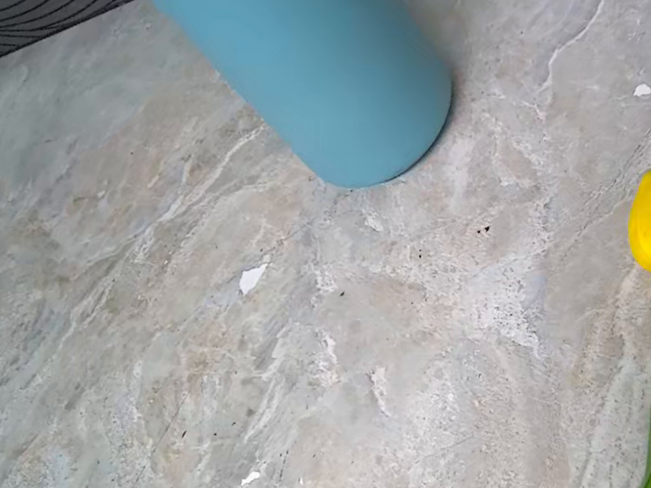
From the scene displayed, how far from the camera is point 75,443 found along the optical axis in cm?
42.0

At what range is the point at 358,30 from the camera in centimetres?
30.4

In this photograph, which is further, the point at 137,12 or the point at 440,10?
the point at 137,12

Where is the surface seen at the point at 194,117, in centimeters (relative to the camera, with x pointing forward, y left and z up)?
(51.4, 9.2, 9.0)

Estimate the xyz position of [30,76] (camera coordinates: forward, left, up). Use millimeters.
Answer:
(710, 274, 152)

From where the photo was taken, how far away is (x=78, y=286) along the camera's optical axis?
0.496m

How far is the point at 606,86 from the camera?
301 millimetres

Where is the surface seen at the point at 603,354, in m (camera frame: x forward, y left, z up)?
(0.240, -0.123, -0.046)

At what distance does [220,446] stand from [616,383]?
21.8 centimetres

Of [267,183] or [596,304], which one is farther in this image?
[267,183]

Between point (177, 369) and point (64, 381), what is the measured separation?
98 millimetres

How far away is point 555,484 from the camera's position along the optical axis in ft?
0.753

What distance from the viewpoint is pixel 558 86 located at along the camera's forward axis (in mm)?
321

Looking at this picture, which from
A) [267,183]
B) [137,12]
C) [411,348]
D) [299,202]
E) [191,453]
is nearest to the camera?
[411,348]

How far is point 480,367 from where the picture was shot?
275 mm

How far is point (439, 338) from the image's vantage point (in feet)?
0.969

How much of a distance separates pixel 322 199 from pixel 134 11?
356mm

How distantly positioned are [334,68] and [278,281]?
0.129 m

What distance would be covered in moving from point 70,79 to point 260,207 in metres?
0.324

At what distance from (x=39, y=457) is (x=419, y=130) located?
307 millimetres

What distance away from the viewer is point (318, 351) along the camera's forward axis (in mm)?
338

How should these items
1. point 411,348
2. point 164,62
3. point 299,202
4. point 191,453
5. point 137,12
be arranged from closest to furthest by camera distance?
point 411,348, point 191,453, point 299,202, point 164,62, point 137,12
